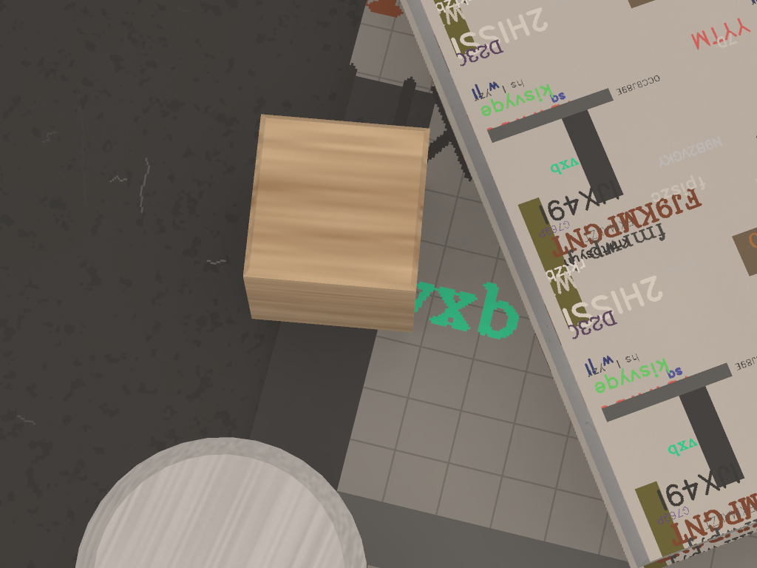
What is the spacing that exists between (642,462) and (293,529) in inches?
5.33

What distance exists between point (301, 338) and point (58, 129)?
3.38 inches

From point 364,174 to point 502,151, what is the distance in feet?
0.123

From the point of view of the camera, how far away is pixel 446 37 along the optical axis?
501 mm

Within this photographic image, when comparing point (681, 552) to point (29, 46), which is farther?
point (29, 46)

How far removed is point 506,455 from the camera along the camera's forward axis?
0.501 m

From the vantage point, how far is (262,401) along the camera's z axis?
0.504 meters

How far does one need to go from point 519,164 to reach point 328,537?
0.158 meters

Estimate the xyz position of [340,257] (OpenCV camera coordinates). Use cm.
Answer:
(-0.9, -0.6, 47.2)

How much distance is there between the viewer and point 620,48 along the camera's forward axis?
500 millimetres

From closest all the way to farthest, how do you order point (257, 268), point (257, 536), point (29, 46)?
1. point (257, 536)
2. point (257, 268)
3. point (29, 46)

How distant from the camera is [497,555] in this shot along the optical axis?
49.4cm

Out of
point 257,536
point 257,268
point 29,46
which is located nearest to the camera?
point 257,536

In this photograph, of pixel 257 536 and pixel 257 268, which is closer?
pixel 257 536

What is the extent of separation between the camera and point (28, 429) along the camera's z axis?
50.3cm

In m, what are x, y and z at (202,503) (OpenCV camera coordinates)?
(-0.032, 0.040, 0.362)

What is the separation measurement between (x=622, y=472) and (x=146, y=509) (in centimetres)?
14.8

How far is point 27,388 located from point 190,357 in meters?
0.042

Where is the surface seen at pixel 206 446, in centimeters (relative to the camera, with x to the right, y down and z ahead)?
(-3.1, 3.0, 36.7)

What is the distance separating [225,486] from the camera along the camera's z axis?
0.362 meters

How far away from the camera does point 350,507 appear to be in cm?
49.7

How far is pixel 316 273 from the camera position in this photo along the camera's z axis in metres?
0.471
